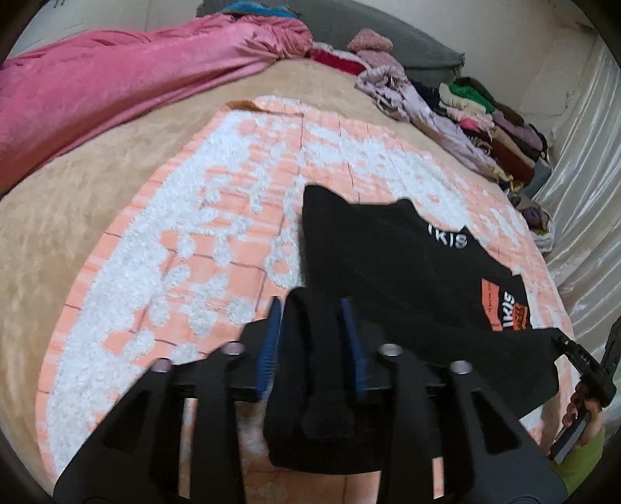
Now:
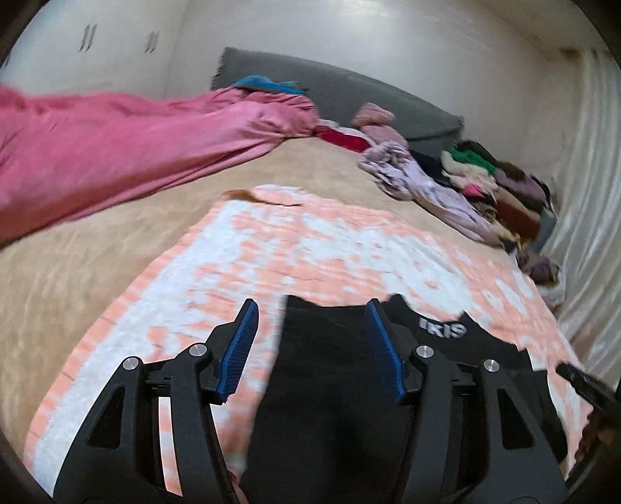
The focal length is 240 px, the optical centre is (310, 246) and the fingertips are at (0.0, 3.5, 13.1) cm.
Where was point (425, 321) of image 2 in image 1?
[431, 227]
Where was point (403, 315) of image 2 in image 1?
[411, 217]
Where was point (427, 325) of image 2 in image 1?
[433, 231]
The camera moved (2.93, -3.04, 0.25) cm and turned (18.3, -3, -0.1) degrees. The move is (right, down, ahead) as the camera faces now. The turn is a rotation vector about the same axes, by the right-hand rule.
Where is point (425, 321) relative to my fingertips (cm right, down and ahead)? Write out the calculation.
Match in image 1: (431, 227)
Lens distortion: noticeable, but triangulation still works here
With the camera's turn undone = (431, 227) rotated by (-18.3, 3, 0.1) degrees = (451, 306)
Parallax in x = 451 - 425 = 26 px
Pixels from centre = 451 - 310 = 141 px
Depth = (focal length * move right - pixels from centre * move ahead) / parallax = (240 * 2.93 - 141 * 0.25) / 26 = (703.2 - 35.25) / 26 = 667.95 / 26 = 25.7 cm
Right of the camera ~ 14.0 cm
Down from the camera ~ 9.1 cm
From the fingertips = (right, down, depth) - fingertips = (14.0, 9.1, 25.7) - (0.0, 3.5, 13.1) = (14.0, 5.6, 12.6) cm
Between the fingers? no
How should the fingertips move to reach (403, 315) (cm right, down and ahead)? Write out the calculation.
Match in image 1: (411, 217)
Lens distortion: small
With the camera's turn undone = (411, 217) rotated by (-18.3, 3, 0.1) degrees = (428, 295)
Parallax in x = 428 - 403 = 25 px
Pixels from centre = 428 - 310 = 118 px
Depth = (focal length * move right - pixels from centre * move ahead) / parallax = (240 * 2.93 - 118 * 0.25) / 25 = (703.2 - 29.5) / 25 = 673.7 / 25 = 26.9 cm
Right of the camera ~ 11.4 cm
Down from the camera ~ 8.4 cm
From the fingertips = (right, down, depth) - fingertips = (11.4, 8.4, 26.9) - (0.0, 3.5, 13.1) = (11.4, 4.9, 13.8) cm
Between the fingers? no
